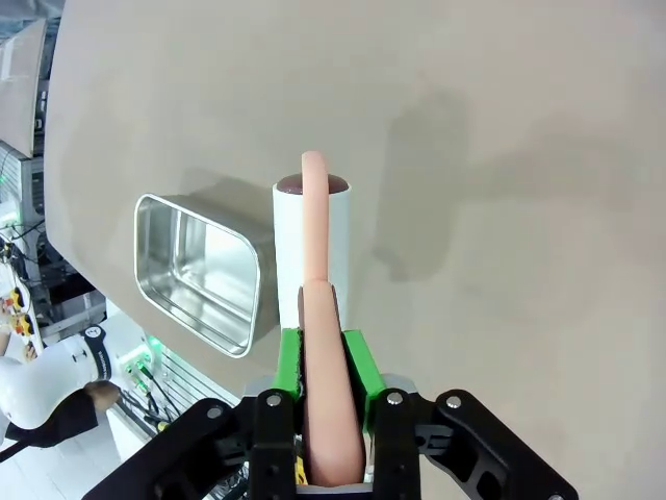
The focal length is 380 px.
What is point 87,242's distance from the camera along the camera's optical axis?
571 millimetres

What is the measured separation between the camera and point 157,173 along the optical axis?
1.409 ft

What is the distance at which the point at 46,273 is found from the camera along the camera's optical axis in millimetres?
1473

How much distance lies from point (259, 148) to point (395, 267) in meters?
0.170

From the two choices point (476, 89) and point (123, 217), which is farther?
point (123, 217)

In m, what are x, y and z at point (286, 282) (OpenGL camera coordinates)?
(-0.028, -0.015, -0.216)

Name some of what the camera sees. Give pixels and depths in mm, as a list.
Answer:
- pan (199, 271): 428 mm
- roller (310, 240): 181 mm

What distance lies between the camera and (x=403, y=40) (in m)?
0.258

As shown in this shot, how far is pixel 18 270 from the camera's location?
54.19 inches

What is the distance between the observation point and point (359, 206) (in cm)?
31.1

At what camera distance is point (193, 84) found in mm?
370

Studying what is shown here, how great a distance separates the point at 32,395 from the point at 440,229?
2.405ft

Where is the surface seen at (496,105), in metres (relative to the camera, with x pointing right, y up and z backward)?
(0.117, 0.109, -0.239)

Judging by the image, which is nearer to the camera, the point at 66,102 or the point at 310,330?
the point at 310,330

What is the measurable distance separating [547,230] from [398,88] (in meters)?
0.156

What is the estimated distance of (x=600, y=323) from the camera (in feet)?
0.769

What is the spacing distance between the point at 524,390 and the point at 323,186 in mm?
239

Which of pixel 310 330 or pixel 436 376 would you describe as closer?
pixel 310 330
